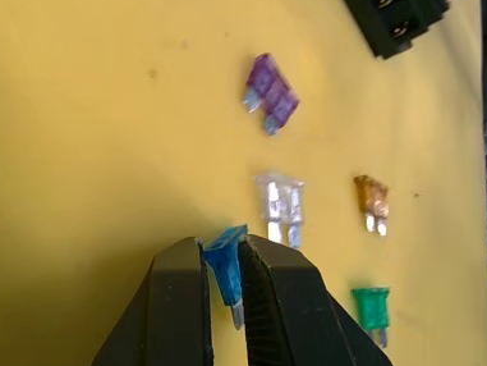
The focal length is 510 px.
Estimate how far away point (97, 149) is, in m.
0.10
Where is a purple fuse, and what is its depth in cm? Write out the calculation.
Location: (269, 94)
Edges: (252, 71), (284, 123)
Apparent span = sqrt((284 - 252)^2 + (123 - 71)^2) = 61 px
Actual span ≈ 1.8 cm
Distance = focal length * actual span / apparent span = 510 * 1.8 / 61 = 15.0 cm
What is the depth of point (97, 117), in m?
0.10
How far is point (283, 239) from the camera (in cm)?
13.4
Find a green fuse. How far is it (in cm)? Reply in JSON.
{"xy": [371, 300], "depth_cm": 15.6}
